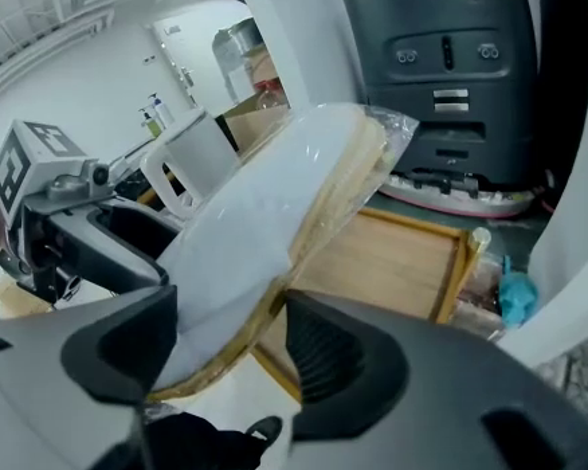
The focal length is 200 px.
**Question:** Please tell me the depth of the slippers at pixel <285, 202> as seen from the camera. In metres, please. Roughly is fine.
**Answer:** 0.10 metres

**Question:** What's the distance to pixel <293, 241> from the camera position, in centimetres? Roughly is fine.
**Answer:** 10 centimetres

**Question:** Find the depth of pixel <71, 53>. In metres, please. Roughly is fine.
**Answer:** 0.86 metres

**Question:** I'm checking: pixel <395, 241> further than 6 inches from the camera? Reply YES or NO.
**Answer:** YES

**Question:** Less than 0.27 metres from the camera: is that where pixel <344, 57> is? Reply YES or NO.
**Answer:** NO

